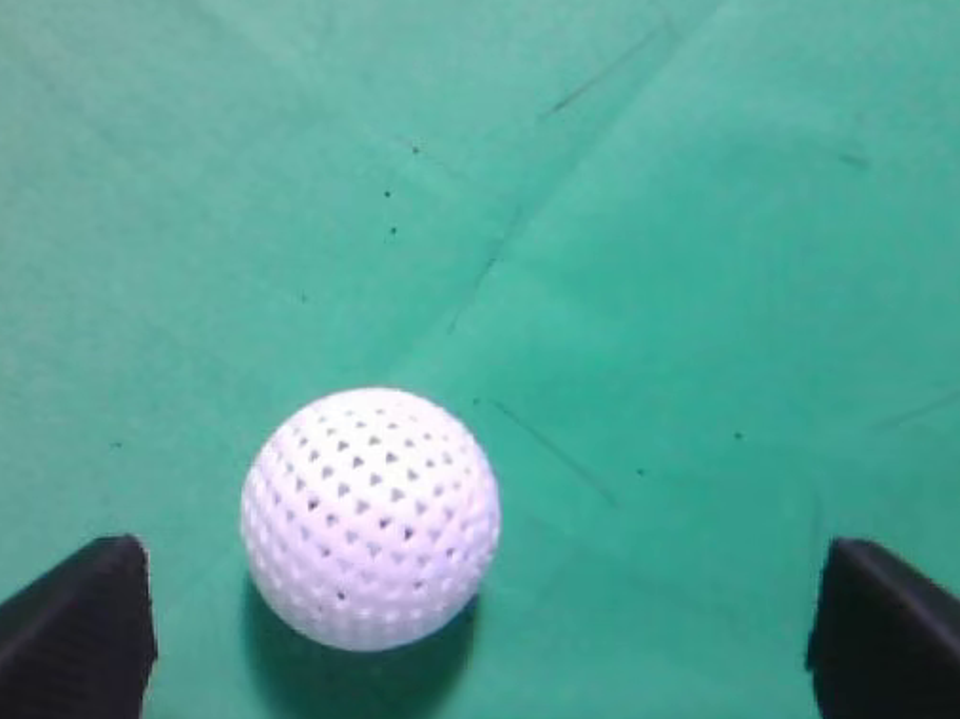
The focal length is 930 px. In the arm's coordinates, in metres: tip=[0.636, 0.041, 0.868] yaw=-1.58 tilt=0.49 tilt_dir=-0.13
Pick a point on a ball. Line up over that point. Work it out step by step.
Ball: at (369, 516)
Going straight down, the gripper lands at: (484, 597)
Error right in the image ≈ -0.016 m
Error up in the image ≈ 0.011 m
Image right, in the arm's axes = (cos(yaw), sin(yaw)) = (cos(-1.58), sin(-1.58)) = (-0.009, -1.000)
Image up, in the arm's axes = (-sin(yaw), cos(yaw)) = (1.000, -0.009)
Move = error right · image right + error up · image up = -0.016 · (-0.009, -1.000) + 0.011 · (1.000, -0.009) = (0.011, 0.016) m
Target = tip + move = (0.636, 0.041) + (0.011, 0.016) = (0.647, 0.057) m
Distance to move = √(0.011² + 0.016²) = 0.019 m
Lined up already (within 0.02 m)? 0.019 < 0.02, so yes
